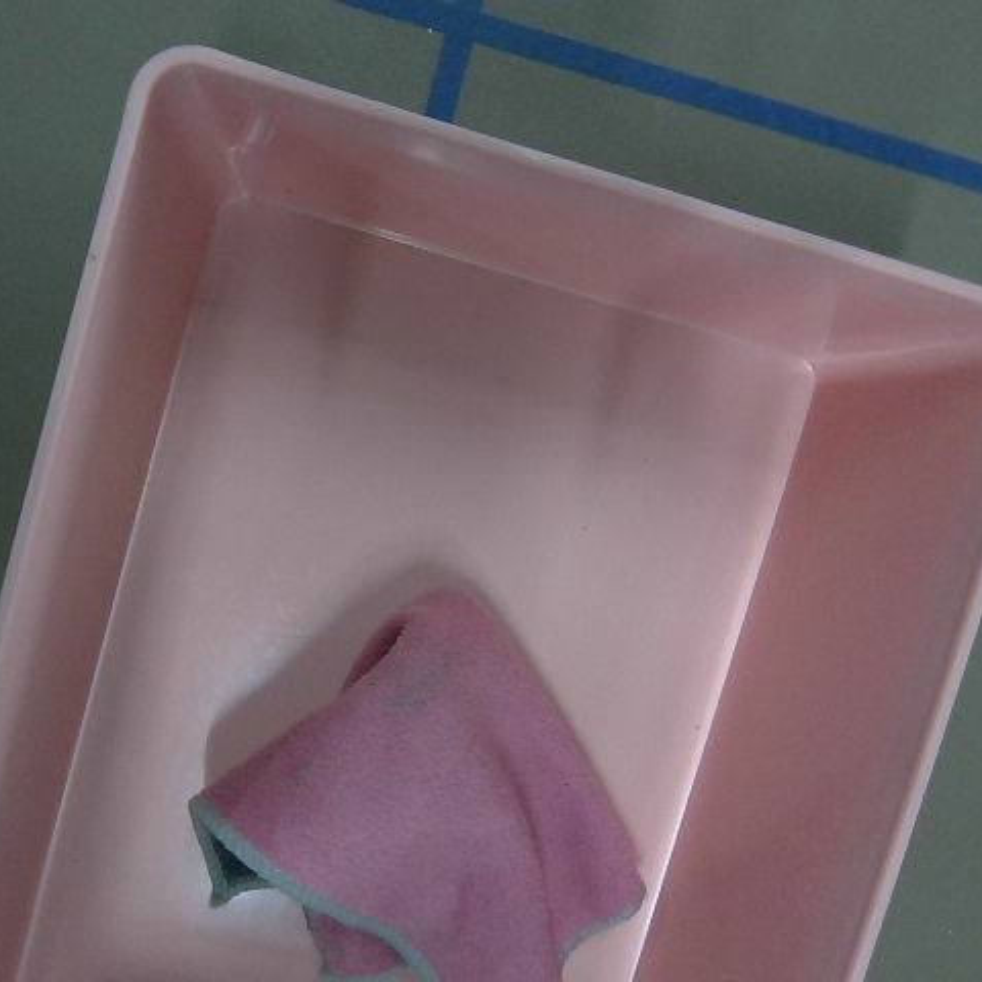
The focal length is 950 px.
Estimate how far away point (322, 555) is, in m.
0.338
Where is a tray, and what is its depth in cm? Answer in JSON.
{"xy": [389, 352], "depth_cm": 33.2}
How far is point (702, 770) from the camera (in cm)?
35.2
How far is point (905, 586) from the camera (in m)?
0.274
